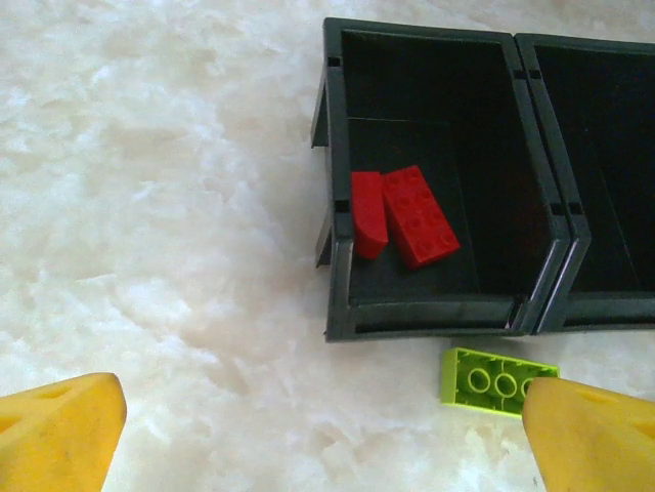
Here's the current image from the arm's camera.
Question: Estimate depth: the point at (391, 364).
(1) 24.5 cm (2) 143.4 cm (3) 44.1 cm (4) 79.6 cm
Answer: 1

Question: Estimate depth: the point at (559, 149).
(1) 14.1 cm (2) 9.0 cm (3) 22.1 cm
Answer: 3

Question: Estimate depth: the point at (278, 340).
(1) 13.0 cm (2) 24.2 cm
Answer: 2

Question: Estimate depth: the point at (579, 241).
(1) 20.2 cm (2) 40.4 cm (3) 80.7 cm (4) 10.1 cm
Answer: 1

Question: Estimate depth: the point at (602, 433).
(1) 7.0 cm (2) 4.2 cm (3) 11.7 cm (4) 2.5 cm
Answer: 1

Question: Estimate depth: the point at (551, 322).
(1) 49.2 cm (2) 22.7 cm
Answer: 2

